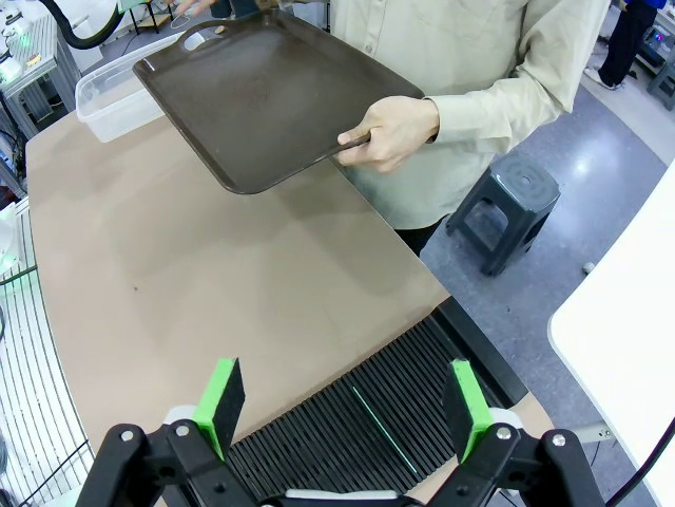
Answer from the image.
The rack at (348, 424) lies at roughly 46 centimeters from the camera.
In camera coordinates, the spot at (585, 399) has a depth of 126 centimeters.
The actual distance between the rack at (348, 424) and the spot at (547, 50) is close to 56 centimeters.
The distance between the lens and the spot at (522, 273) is 154 centimeters.
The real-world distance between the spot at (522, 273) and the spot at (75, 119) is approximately 174 centimeters.
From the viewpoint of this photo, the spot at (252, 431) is 47 centimeters away.
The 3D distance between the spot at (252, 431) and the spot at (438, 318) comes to 30 centimeters.
